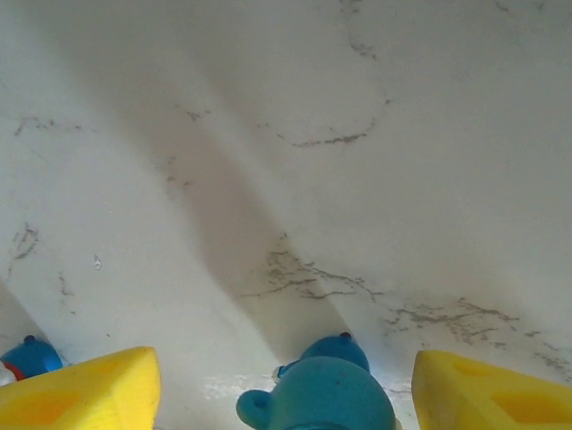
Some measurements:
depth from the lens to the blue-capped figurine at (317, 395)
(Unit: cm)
7.6
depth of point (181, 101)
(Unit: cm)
11.2
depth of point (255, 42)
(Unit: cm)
10.5
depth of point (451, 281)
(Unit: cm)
10.4
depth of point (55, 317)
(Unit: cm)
13.2
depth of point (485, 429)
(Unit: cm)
6.2
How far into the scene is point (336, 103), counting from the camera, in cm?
10.3
